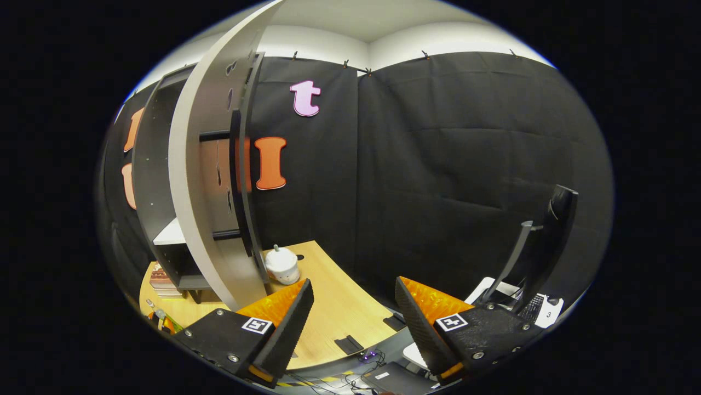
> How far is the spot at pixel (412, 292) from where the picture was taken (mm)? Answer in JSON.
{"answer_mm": 111}
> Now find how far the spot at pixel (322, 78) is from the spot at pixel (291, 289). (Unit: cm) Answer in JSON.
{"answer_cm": 131.8}
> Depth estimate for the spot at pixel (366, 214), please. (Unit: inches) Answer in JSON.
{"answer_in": 47.4}
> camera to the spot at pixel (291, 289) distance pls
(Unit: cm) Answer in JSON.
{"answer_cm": 12.1}
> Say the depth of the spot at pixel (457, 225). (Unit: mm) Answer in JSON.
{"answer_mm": 720}
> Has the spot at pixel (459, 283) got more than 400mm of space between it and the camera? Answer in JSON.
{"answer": true}
